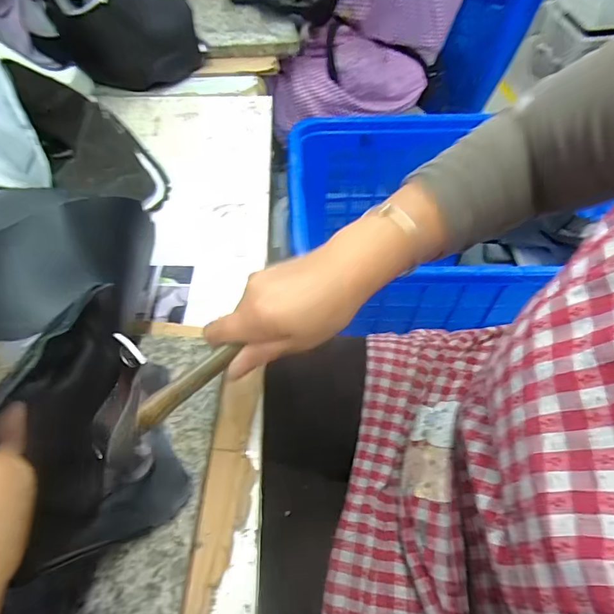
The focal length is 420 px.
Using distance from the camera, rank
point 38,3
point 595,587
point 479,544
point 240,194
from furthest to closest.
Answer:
point 38,3 → point 240,194 → point 479,544 → point 595,587

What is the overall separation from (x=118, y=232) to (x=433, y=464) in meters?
0.345

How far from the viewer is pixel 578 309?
220mm

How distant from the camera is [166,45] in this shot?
0.804m

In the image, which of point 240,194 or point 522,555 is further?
point 240,194

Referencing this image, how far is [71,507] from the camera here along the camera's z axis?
0.260 metres

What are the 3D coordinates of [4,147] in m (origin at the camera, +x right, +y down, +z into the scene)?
(-0.390, -0.204, 0.526)

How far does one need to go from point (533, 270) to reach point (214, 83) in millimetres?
661

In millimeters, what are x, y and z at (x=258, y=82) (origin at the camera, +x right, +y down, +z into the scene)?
(-98, -433, 833)

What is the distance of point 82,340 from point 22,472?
0.433 feet

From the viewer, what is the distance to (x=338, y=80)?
3.603 ft

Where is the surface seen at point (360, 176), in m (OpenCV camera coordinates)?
(0.128, -0.323, 1.084)

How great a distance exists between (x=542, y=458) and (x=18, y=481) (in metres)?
0.241

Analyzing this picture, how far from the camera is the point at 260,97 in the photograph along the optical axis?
0.795 m

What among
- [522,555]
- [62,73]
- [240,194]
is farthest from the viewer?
[62,73]

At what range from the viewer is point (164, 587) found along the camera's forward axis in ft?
0.863

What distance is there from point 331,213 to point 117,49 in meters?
0.595

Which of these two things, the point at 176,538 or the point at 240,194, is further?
the point at 240,194

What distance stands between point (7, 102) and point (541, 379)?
636 millimetres

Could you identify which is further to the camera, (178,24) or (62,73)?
(178,24)

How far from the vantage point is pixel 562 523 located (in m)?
0.182

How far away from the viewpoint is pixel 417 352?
1.622ft

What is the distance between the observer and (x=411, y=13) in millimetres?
1013
